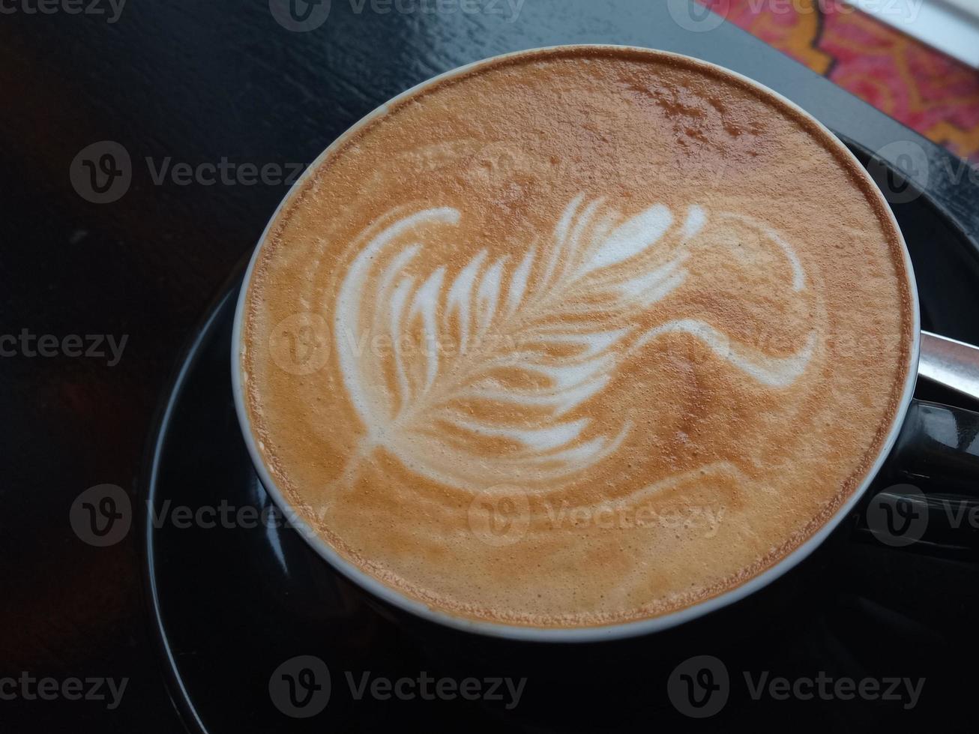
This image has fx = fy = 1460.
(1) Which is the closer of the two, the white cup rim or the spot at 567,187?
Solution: white cup rim
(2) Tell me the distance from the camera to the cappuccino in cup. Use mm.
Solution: 232
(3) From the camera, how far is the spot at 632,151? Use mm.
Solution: 247
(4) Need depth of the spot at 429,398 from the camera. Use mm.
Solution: 226
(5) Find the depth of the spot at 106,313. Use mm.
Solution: 278
